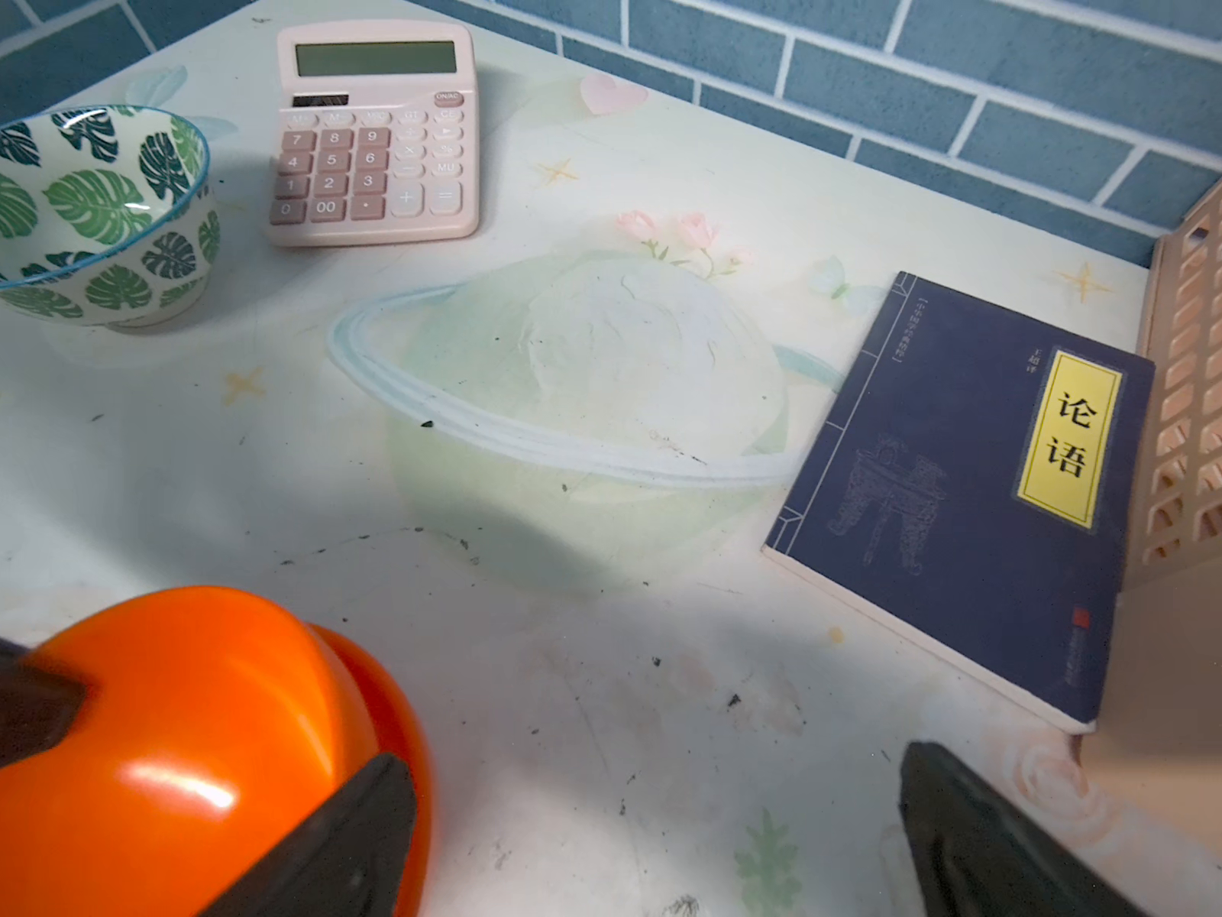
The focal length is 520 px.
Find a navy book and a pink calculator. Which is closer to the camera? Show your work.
Navy book: pixel (953, 513), depth ≈ 22.6 cm
Pink calculator: pixel (378, 103), depth ≈ 31.9 cm
Compare the depths: 22.6 < 31.9
Closer to the camera: navy book
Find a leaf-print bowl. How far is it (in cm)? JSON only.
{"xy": [67, 224], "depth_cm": 27.0}
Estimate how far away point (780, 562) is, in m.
0.22
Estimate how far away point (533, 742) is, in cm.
18.7
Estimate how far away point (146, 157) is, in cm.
27.1
